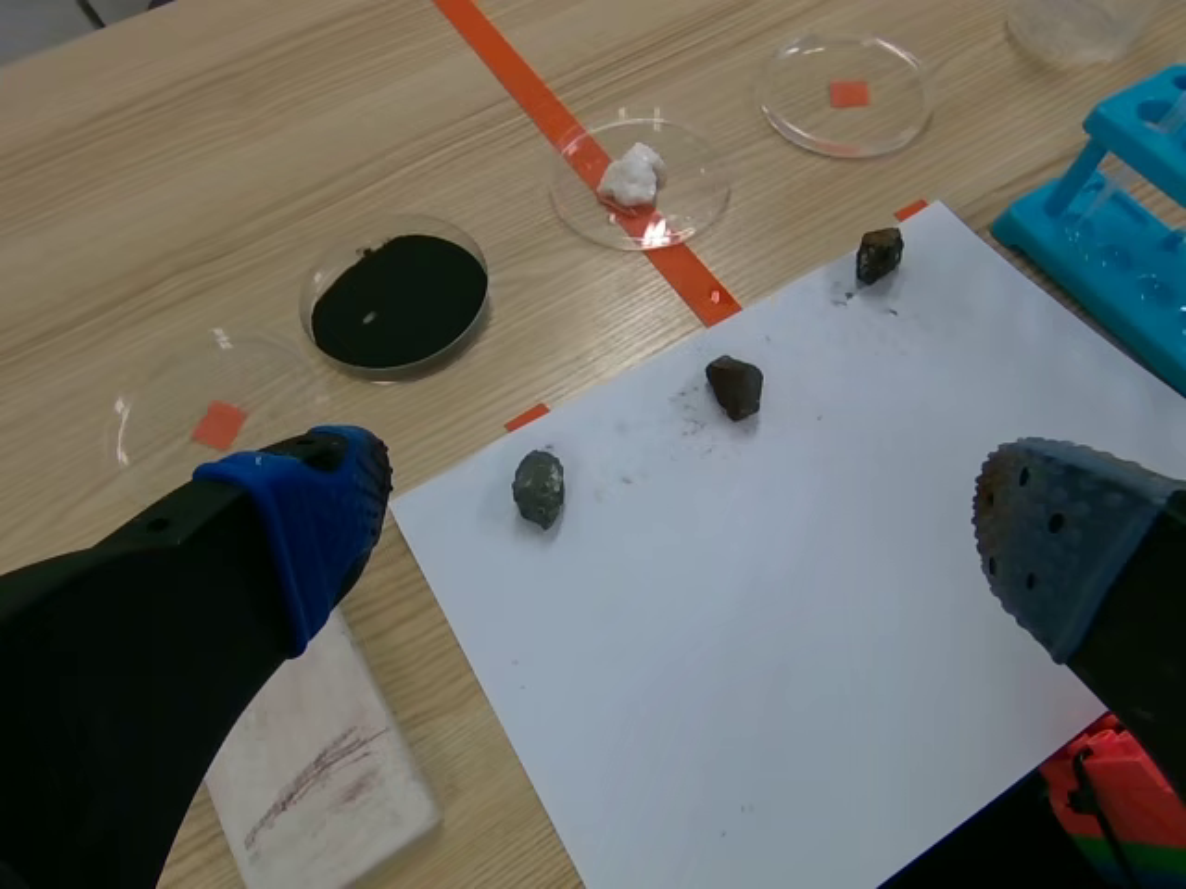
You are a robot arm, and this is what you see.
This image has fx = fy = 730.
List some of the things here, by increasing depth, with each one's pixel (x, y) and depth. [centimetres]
- red plastic object: [1138, 804], 23.4 cm
- white paper sheet: [727, 608], 27.6 cm
- dark rock: [538, 489], 28.0 cm
- dark rock: [736, 386], 29.8 cm
- blue test tube rack: [1127, 269], 31.9 cm
- dark rock: [879, 252], 32.3 cm
- clear petri dish: [217, 395], 32.7 cm
- black powder: [406, 299], 34.2 cm
- clear petri dish: [399, 297], 34.3 cm
- white rock: [634, 180], 35.4 cm
- clear petri dish: [695, 195], 36.5 cm
- clear petri dish: [829, 95], 39.2 cm

